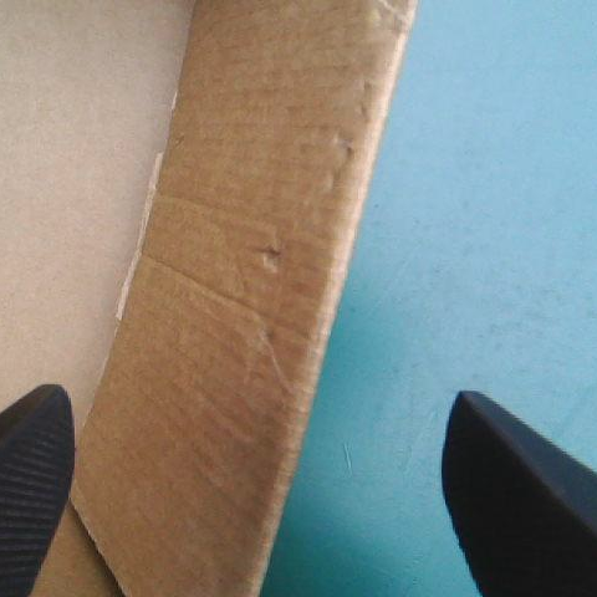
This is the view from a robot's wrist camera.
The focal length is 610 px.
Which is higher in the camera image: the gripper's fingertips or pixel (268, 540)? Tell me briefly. The gripper's fingertips are higher in the camera image.
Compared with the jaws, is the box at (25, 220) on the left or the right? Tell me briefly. In the photo, the box at (25, 220) is found to the left of the gripper.
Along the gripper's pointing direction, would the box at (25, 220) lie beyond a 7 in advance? No.
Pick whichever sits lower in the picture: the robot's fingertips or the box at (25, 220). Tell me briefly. In the picture, the robot's fingertips appear lower than the box at (25, 220).
